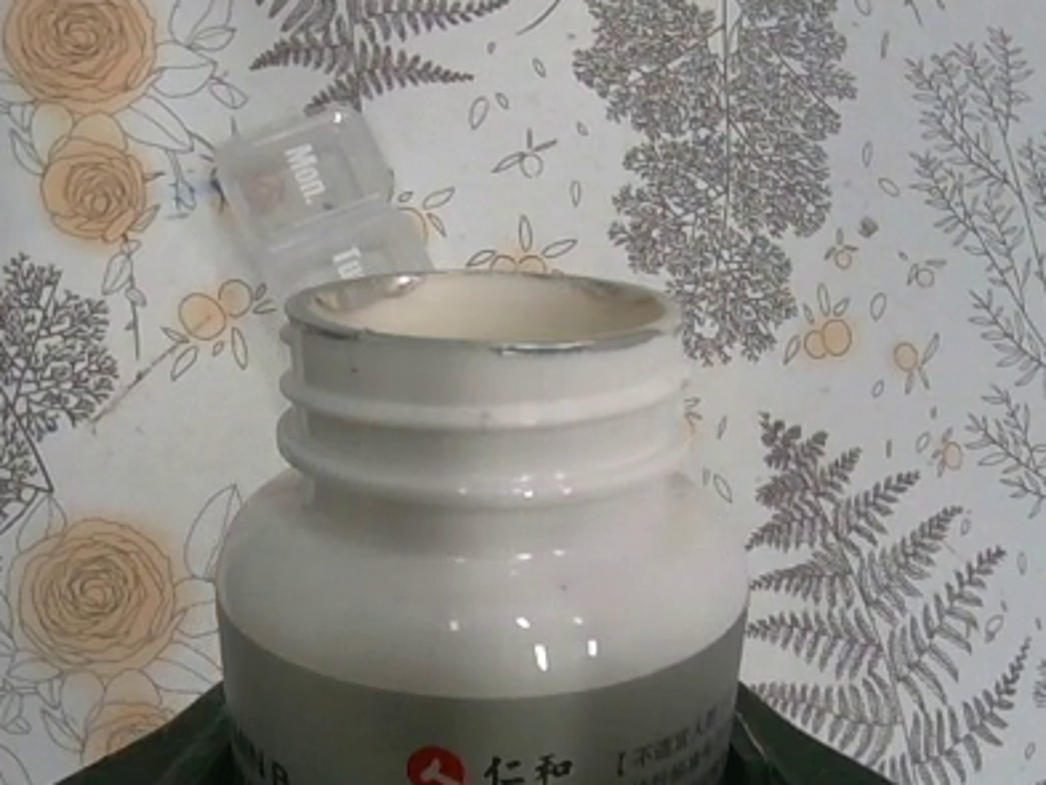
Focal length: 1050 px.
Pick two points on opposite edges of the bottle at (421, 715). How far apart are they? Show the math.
Real size: about 4.5 cm
Edges: (232, 715), (730, 715)
Apparent size = 730 - 232 = 498 px
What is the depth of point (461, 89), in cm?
29.5
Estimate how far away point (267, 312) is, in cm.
27.9
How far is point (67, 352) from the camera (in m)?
0.267
